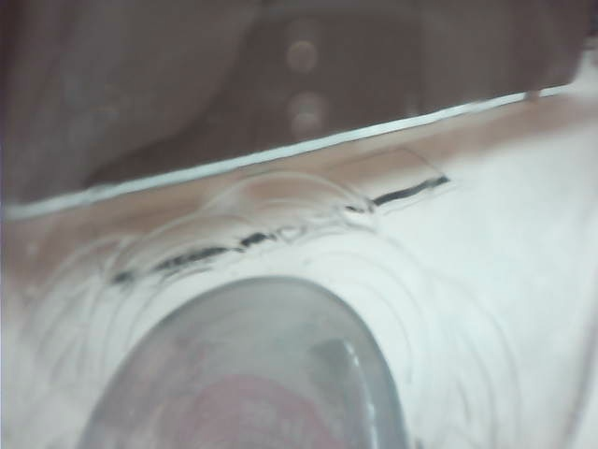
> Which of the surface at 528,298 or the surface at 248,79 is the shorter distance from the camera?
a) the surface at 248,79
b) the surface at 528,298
b
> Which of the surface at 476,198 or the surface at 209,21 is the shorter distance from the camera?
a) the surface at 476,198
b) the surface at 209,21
b
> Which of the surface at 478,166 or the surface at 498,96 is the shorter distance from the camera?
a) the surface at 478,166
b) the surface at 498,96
a
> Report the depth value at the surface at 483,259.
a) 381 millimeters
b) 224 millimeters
a
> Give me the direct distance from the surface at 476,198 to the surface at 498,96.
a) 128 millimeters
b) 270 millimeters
b
